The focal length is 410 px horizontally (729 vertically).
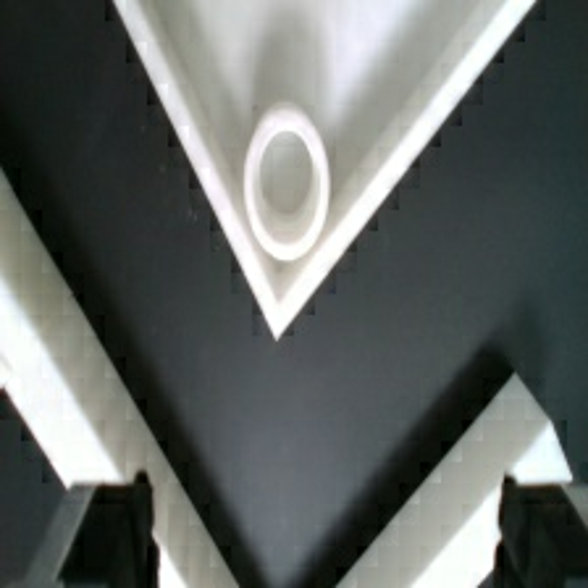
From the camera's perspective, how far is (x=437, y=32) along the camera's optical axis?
0.169 m

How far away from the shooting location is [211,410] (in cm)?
19.9

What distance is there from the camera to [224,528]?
21.0 cm

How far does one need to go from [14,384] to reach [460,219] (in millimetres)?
194

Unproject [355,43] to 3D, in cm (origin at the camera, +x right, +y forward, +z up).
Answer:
(2.3, 16.9, 5.6)

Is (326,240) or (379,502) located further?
(379,502)

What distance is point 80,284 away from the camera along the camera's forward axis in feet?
0.610

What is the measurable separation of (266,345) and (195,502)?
0.059m

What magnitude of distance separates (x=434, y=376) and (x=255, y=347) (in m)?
0.086

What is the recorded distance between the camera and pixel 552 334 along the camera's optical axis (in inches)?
7.85

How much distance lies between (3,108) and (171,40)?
0.074 m

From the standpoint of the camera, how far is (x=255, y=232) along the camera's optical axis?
0.153 metres

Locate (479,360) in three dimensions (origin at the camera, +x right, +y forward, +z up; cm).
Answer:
(8.7, 20.0, -1.9)

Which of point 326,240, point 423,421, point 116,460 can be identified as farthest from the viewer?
point 423,421

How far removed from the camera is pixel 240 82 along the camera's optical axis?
6.68 inches

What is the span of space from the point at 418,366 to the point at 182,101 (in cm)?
12.6

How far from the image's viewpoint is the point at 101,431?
0.174m

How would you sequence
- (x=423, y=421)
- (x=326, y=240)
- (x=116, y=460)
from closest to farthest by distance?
(x=326, y=240) < (x=116, y=460) < (x=423, y=421)

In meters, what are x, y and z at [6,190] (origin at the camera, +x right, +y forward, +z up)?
(-0.122, 0.173, 0.023)

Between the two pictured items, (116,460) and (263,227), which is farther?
(116,460)

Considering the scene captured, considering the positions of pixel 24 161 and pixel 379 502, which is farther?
pixel 379 502

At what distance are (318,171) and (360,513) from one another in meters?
0.110

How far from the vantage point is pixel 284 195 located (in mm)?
177
